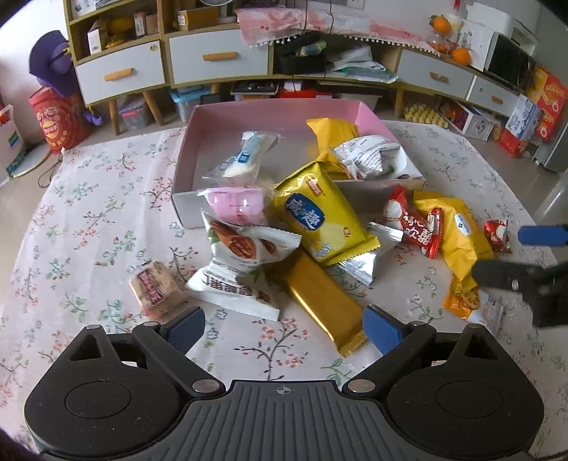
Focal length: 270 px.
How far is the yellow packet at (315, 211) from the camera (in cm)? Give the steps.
Physical span: about 8.3 cm
Endpoints: (289, 176), (350, 257)
Span in the image = sqrt((350 - 289)^2 + (257 - 176)^2) = 101 px
Depth = focal length * physical span / span in the image = 270 * 8.3 / 101 = 22.2 cm
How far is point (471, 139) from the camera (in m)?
1.14
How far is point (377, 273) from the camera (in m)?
0.22
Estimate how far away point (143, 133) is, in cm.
92.7
